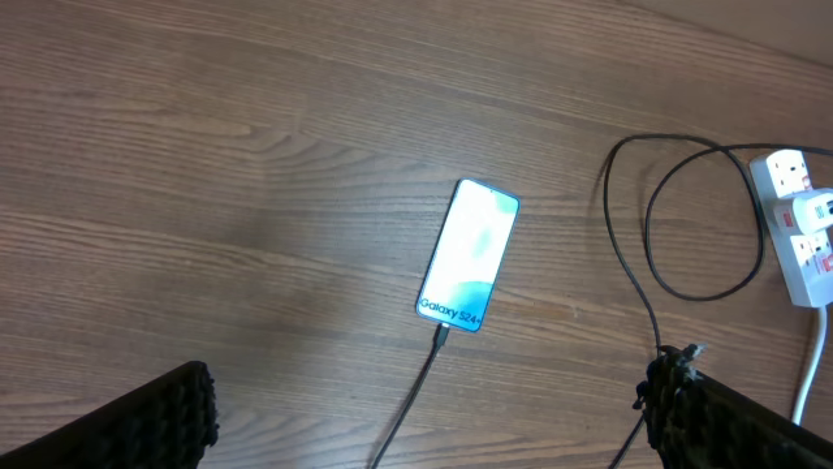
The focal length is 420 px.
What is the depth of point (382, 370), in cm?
44.9
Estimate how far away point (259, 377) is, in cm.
42.4
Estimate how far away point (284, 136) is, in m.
0.439
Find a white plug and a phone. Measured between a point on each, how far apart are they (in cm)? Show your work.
White plug: pixel (790, 201), depth ~ 51.0 cm
Phone: pixel (478, 226), depth ~ 46.8 cm
Gap across the image ~ 38.9 cm
Depth gap = 51.0 - 46.8 = 4.2 cm
Distance = sqrt(gap across the image**2 + depth gap**2) = sqrt(38.9**2 + 4.2**2) = 39.1 cm
